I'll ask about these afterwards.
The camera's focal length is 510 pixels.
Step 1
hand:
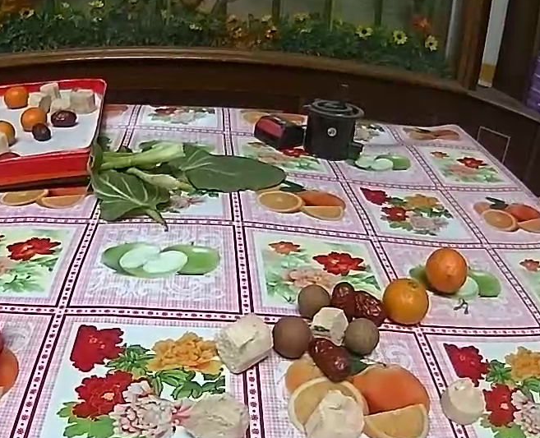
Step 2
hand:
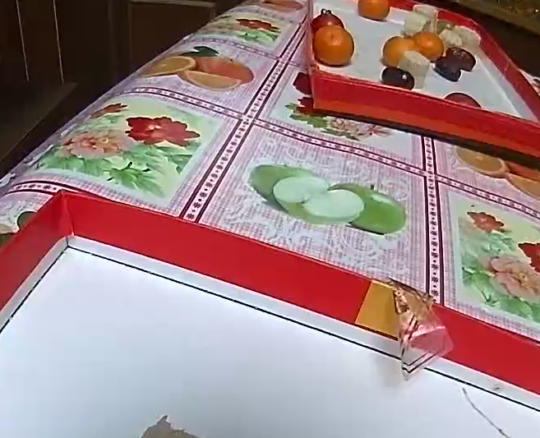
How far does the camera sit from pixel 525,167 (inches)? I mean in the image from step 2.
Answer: 14.2 inches
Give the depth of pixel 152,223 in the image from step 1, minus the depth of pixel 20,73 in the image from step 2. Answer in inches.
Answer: -32.6 inches
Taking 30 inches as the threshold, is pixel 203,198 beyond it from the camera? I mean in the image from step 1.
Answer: Nope
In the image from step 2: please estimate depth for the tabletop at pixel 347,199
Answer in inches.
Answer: 11.0 inches
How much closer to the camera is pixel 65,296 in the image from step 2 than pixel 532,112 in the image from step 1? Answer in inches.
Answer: 48.5 inches
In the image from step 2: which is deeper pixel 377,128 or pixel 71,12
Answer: Pixel 71,12
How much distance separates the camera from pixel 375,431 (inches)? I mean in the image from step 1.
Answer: 10.1 inches
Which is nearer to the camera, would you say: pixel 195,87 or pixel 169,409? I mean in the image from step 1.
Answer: Pixel 169,409
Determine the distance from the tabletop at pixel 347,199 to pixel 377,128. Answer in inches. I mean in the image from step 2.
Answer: 4.0 inches
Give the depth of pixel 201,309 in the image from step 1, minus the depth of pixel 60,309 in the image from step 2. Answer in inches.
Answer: 5.7 inches
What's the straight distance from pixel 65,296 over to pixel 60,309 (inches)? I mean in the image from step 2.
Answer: 0.3 inches
